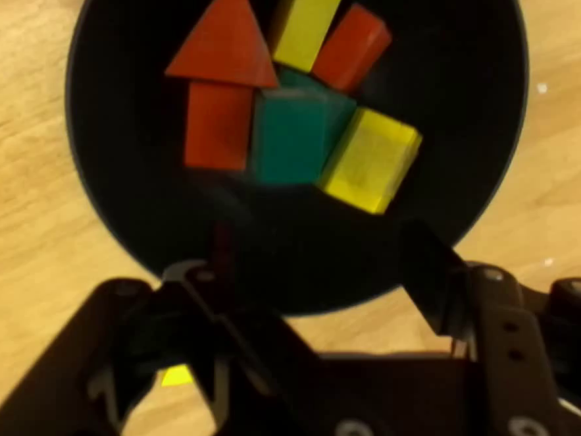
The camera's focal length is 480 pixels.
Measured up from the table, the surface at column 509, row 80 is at 2.4 inches.
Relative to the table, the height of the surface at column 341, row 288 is 2.2 inches.
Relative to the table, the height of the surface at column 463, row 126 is 1.7 inches.
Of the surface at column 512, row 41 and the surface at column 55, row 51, the surface at column 512, row 41 is higher.
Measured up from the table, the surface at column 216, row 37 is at 1.8 inches.
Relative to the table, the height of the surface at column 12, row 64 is 0.0 inches.
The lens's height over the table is 9.4 inches.
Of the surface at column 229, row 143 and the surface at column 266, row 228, the surface at column 266, row 228 is lower.
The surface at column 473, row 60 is 1.9 inches above the table.
